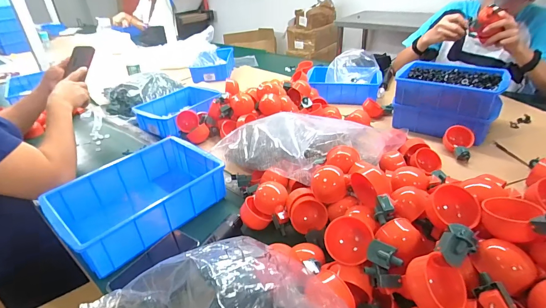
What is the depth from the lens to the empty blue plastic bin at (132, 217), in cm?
64.2
